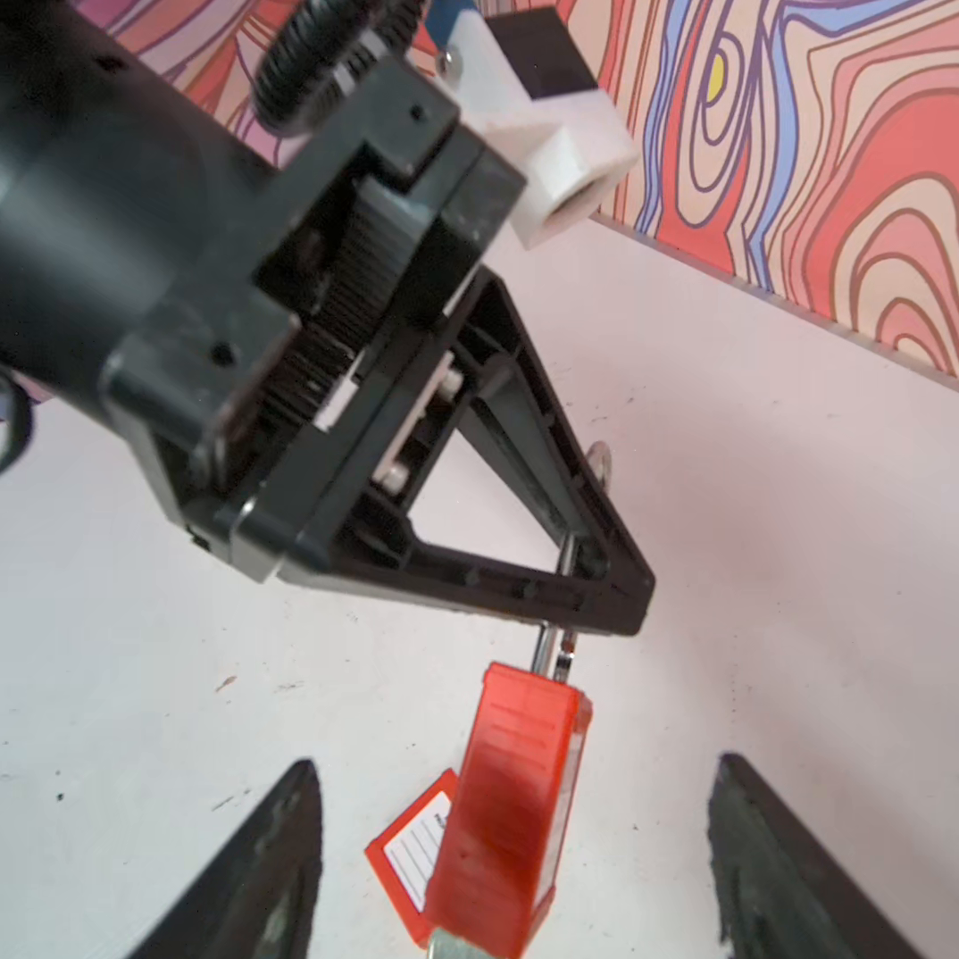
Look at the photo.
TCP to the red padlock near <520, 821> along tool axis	1.0cm.
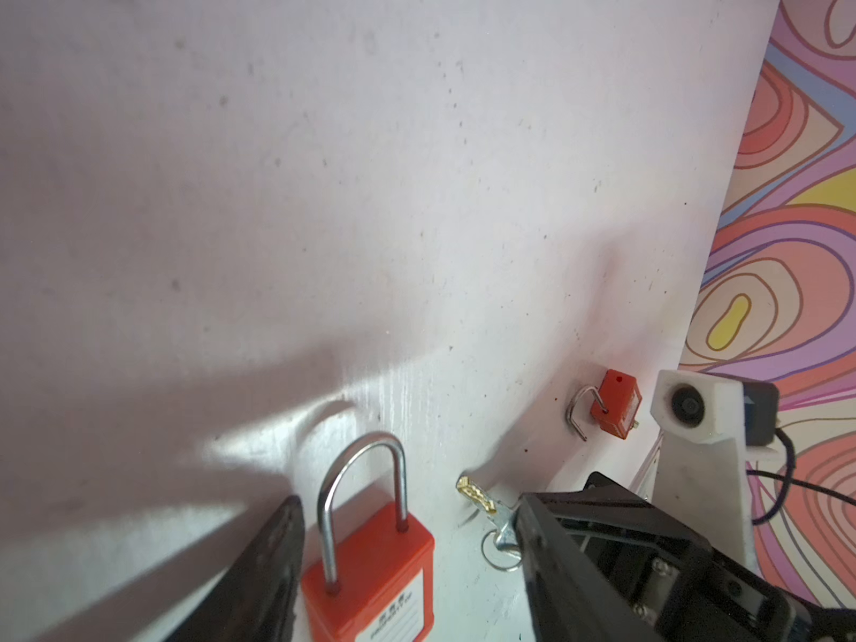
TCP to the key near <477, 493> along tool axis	5.5cm.
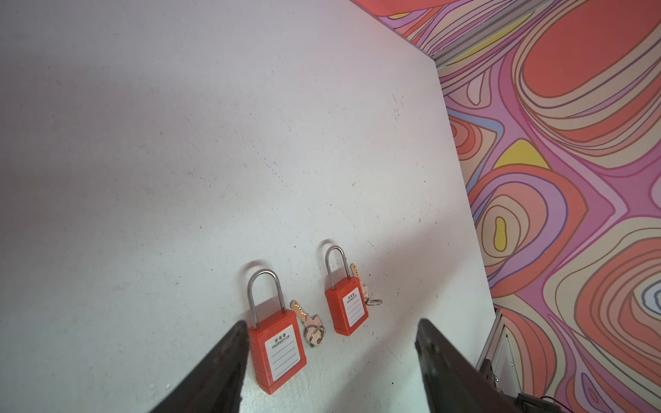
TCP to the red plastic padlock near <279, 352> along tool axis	5.6cm.
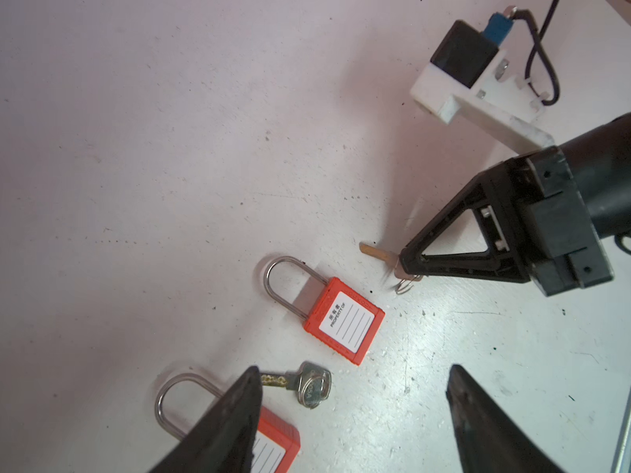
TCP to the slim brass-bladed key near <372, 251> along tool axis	12.5cm.
